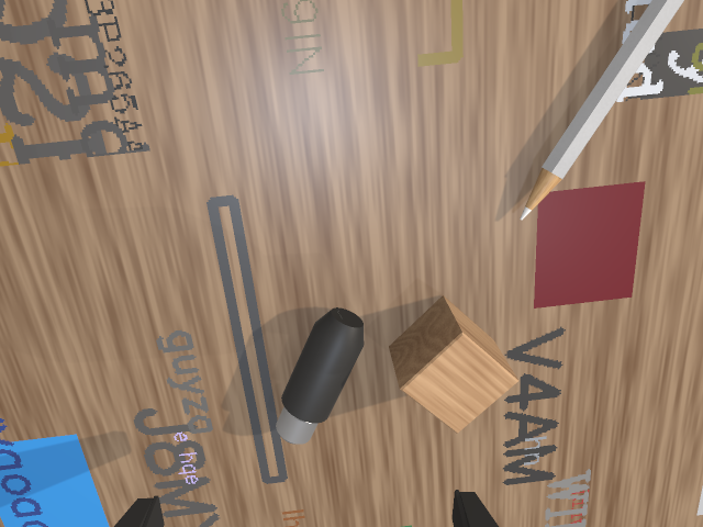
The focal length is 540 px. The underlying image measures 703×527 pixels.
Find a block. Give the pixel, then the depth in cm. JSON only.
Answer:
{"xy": [450, 366], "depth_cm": 17.2}

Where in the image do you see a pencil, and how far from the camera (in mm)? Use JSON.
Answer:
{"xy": [602, 98], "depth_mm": 163}

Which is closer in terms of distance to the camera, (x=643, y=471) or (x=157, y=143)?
(x=157, y=143)

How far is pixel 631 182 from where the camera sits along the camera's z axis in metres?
0.182

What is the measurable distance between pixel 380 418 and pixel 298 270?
2.76 inches

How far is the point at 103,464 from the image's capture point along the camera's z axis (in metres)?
0.211

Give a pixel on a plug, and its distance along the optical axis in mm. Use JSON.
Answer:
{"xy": [320, 374], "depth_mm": 181}

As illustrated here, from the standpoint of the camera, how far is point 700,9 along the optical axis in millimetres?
163

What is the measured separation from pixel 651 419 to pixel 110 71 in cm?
23.5

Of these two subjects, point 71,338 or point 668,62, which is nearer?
point 668,62

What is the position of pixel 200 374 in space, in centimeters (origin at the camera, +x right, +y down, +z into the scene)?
(-5.5, 4.1, 19.9)

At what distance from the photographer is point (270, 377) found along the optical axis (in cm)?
20.1

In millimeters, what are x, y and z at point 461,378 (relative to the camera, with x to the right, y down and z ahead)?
(35, 37, 174)

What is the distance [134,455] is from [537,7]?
21.0 centimetres

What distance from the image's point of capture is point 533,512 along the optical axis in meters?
0.236

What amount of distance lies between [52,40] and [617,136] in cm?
17.4

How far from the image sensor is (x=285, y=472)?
8.59 inches

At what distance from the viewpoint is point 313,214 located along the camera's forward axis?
17.9 cm

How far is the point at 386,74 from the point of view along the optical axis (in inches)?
6.45

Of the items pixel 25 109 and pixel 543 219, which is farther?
pixel 543 219
